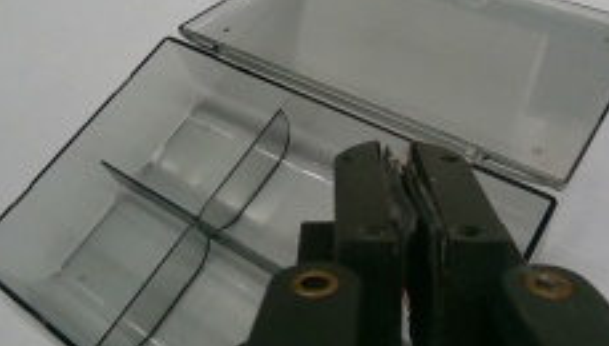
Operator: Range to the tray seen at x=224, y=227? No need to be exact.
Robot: 10 inches
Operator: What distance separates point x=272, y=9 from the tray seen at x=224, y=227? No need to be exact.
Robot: 5 inches
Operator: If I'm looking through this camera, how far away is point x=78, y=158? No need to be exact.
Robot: 10 inches
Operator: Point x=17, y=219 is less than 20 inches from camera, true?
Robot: yep
